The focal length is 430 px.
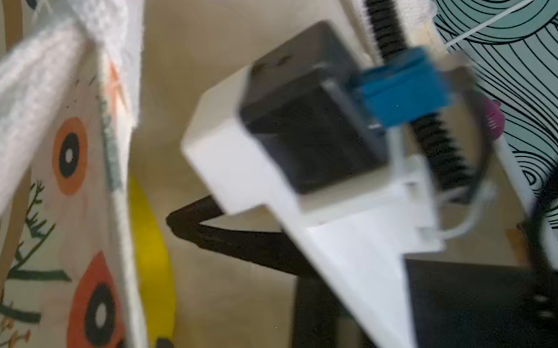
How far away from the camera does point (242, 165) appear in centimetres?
11.9

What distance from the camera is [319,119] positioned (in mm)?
113

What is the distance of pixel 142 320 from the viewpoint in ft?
0.261

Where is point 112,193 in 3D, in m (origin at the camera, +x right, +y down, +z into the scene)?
(-0.033, 0.004, 0.082)

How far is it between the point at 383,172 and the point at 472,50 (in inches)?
31.91

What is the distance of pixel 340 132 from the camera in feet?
0.380

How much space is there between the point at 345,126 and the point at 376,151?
1.1 centimetres

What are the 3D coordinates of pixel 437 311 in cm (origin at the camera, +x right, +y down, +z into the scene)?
(4.8, 4.1, 17.2)

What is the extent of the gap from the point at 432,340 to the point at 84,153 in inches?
5.05

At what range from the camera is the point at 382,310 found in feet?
0.488

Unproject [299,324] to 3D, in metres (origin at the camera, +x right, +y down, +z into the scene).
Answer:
(0.004, 0.046, 0.160)

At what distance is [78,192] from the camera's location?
94mm

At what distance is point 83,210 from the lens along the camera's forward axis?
0.092m

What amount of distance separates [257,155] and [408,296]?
85 mm

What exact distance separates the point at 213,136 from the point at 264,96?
0.65 inches

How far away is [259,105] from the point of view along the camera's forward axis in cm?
11.1

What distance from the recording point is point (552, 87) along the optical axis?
0.803m
